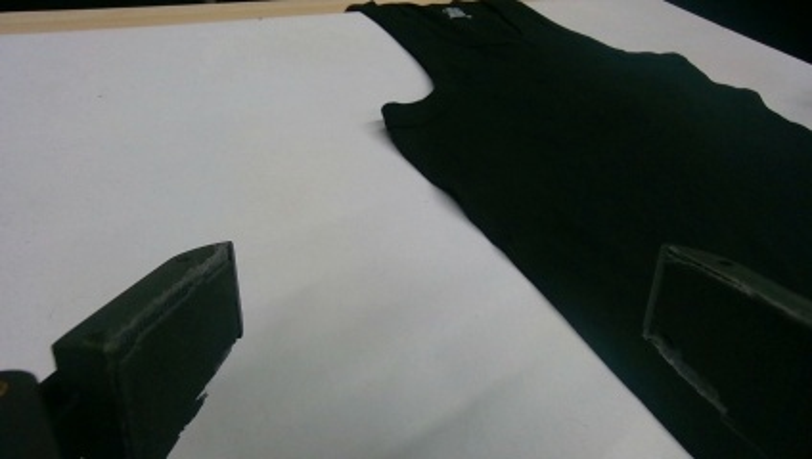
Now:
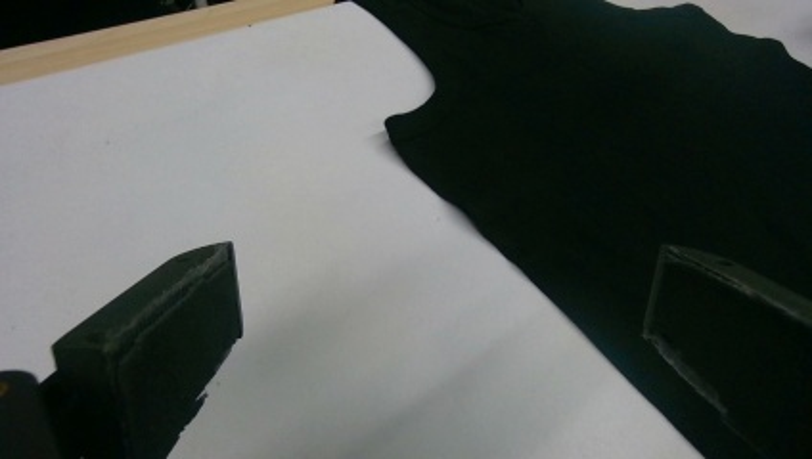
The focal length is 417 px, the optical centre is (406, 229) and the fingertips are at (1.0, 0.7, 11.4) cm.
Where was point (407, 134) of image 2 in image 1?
[403, 122]
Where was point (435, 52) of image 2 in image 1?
[436, 61]
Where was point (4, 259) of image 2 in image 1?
out of view
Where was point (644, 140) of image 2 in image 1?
[632, 155]
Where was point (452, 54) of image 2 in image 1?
[452, 63]
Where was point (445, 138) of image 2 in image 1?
[439, 131]
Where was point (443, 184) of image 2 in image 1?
[434, 170]
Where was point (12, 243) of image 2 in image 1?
out of view
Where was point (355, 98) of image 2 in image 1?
[354, 88]
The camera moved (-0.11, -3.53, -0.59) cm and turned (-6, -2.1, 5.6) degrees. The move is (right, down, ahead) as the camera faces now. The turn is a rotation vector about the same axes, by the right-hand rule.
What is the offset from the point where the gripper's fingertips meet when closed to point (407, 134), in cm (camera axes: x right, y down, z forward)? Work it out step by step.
In image 1: (403, 122)
Lens distortion: small
Without the rotation = (403, 122) rotated by (6, 2.1, -5.6) degrees = (405, 74)
Shift in y = 74 − 134 = -60 px
Pixels from centre = 74 − 229 = -155 px
Depth = (focal length × move down − pixels from centre × move ahead) / shift = (417 × (-3.53) − (-155) × (-0.59)) / (-60) = (-1472.01 − 91.45) / (-60) = -1563.46 / (-60) = 26.1 cm
Right of the camera = (x − centre x) × depth / focal length = (407 − 406) × 26.1 / 417 = 0.1 cm
Down from the camera = (y − centre y) × depth / focal length = (134 − 229) × 26.1 / 417 = -5.9 cm
Offset = (right, down, depth) − fingertips = (0.1, -5.9, 26.1) − (1.0, 0.7, 11.4) = (-0.9, -6.6, 14.7) cm
Is that point where the fingertips would close? no
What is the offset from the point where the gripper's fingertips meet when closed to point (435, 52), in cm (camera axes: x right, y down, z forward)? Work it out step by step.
In image 1: (436, 61)
Lens distortion: small
Without the rotation = (436, 61) rotated by (6, 2.1, -5.6) degrees = (434, 4)
Shift in y = 4 − 52 = -48 px
Pixels from centre = 4 − 229 = -225 px
Depth = (focal length × move down − pixels from centre × move ahead) / shift = (417 × (-3.53) − (-225) × (-0.59)) / (-48) = (-1472.01 − 132.75) / (-48) = -1604.76 / (-48) = 33.4 cm
Right of the camera ≈ 2.4 cm
Down from the camera ≈ -14.3 cm
Offset = (right, down, depth) − fingertips = (2.4, -14.3, 33.4) − (1.0, 0.7, 11.4) = (1.4, -15.0, 22.0) cm
Is that point where the fingertips would close? no
